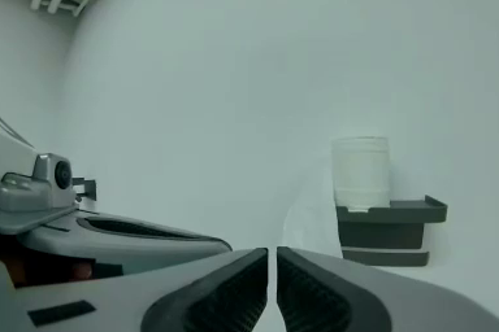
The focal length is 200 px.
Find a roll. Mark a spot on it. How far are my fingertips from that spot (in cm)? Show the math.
Where the fingertips would meet: at (255, 244), depth: about 10.7 cm
Roll: at (360, 174), depth: about 24.9 cm
Forward = object depth - fingertip depth = 24.9 - 10.7 = 14.2 cm
Right of the fingertips: about 13.2 cm
Down from the fingertips: about -2.4 cm
Straight-line distance = sqrt(forward^2 + right^2 + down^2) = sqrt(14.2^2 + 13.2^2 + (-2.4)^2) = 19.5 cm
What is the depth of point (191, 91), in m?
0.497
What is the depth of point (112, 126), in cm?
67.4
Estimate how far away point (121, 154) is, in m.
0.628
